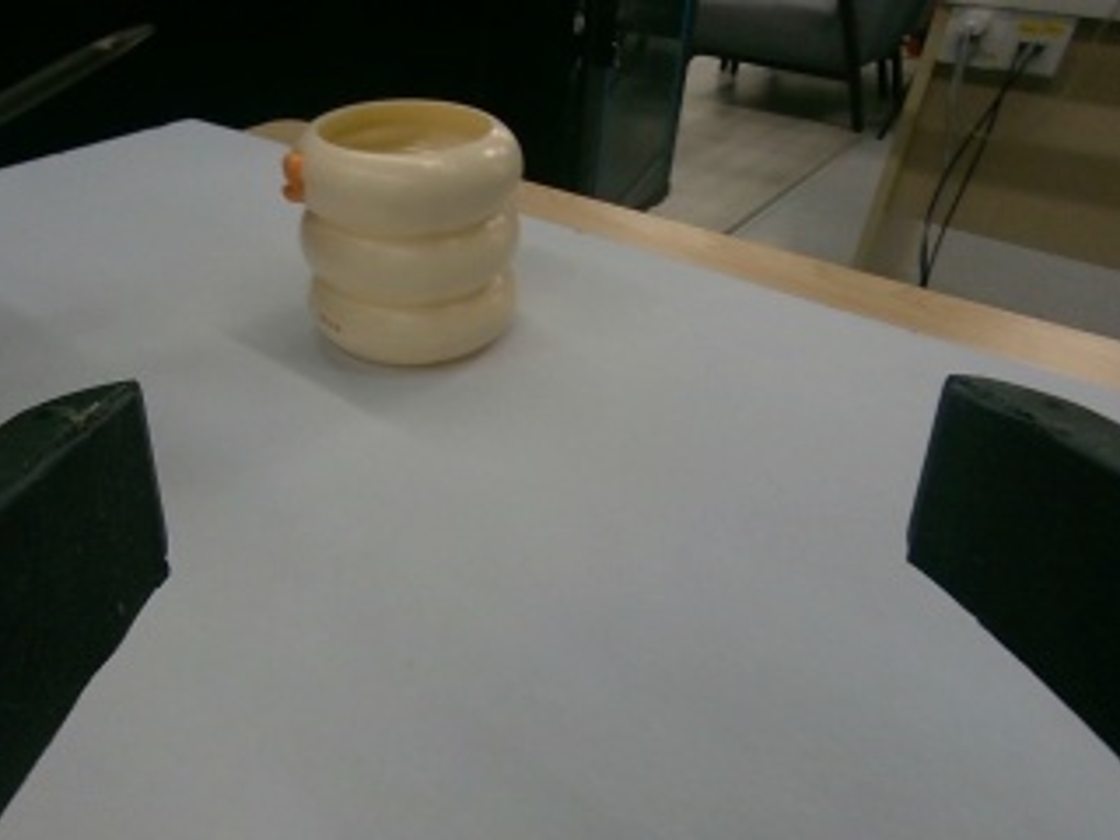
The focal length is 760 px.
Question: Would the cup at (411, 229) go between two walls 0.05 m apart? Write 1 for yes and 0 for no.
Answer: 0

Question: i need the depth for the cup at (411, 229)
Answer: 31.5 cm

